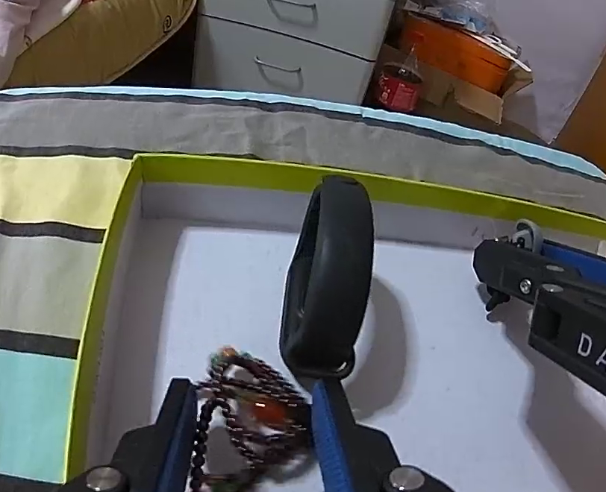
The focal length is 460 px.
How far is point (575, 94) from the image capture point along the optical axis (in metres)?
1.181

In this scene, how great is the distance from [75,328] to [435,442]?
0.135 m

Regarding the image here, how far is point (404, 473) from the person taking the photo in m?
0.079

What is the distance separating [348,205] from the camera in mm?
134

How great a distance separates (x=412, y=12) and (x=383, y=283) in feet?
3.459

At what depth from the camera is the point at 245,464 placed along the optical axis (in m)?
0.129

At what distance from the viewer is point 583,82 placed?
1148mm

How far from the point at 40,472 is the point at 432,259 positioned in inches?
7.07

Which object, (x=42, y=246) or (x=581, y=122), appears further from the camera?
(x=581, y=122)

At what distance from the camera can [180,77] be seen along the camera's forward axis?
1019 millimetres

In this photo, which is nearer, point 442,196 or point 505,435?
point 505,435

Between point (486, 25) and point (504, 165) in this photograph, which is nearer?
point (504, 165)

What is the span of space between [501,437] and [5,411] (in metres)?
0.179

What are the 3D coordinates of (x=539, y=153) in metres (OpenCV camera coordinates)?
(0.184, -0.073, 0.317)

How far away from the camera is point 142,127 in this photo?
0.732 ft

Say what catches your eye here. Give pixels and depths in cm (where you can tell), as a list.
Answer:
- green-rimmed tray (109, 282): 13.6 cm
- dark beaded bracelet (251, 423)

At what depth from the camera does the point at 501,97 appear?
1.068 metres

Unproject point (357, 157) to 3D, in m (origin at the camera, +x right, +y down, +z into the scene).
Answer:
(0.030, -0.048, 0.247)
